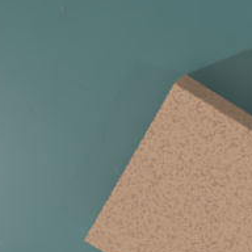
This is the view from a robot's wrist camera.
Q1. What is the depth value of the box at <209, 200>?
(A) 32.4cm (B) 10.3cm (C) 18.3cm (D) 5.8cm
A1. A

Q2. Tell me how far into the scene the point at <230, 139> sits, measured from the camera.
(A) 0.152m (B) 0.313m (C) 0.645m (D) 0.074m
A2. B

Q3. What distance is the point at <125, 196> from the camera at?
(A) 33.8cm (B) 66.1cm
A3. A

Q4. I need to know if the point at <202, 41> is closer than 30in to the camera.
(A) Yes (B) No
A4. A

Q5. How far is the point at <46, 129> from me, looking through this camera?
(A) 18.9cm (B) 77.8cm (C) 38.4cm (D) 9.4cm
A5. C

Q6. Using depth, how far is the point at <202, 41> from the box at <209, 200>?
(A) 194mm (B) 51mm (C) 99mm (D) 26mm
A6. C

